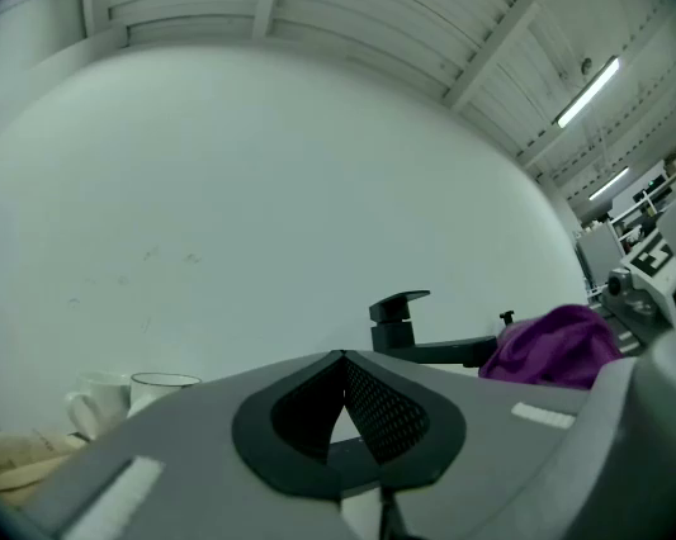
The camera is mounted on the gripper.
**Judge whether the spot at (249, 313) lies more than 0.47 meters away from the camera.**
Nope.

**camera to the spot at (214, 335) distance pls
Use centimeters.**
21.5 centimeters.

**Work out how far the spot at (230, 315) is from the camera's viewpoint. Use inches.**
9.1 inches.

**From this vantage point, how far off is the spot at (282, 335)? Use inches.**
9.6 inches.

